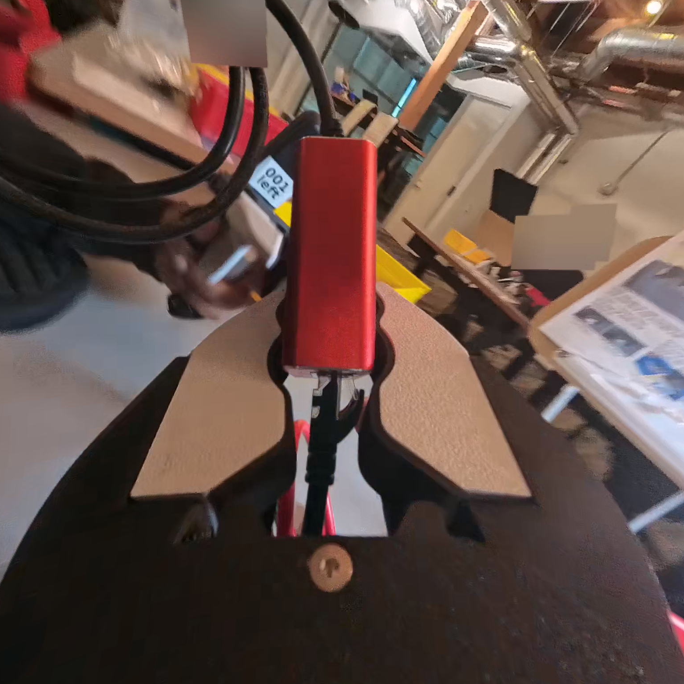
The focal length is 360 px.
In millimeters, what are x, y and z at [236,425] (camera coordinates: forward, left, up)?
(76, 22, -17)

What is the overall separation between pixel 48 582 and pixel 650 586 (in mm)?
86

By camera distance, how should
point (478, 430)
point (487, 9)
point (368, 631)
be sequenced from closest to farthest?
point (368, 631) → point (478, 430) → point (487, 9)

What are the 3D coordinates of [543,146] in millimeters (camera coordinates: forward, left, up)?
(4731, -2707, 2674)

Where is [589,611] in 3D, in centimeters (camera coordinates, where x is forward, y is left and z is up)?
(5.2, -3.3, -3.6)

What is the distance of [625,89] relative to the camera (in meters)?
3.50

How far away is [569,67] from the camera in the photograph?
12.126 feet

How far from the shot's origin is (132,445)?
71mm

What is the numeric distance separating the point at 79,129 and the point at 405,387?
2.446 ft

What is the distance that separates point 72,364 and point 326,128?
249 mm

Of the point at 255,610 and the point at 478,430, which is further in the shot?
the point at 478,430

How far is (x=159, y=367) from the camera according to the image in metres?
0.30

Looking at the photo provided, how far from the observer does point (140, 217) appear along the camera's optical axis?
270 millimetres

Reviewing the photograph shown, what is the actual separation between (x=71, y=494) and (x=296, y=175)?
8.5 cm

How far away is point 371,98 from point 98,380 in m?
3.88

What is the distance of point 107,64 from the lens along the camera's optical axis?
0.76m

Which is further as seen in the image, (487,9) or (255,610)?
(487,9)

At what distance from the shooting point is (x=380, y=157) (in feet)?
11.13

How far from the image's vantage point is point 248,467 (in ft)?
0.22

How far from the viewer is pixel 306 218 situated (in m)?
0.09

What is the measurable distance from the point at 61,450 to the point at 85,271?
17.1 cm

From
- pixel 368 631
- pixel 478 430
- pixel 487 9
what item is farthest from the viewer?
pixel 487 9

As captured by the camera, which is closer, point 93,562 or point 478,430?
point 93,562
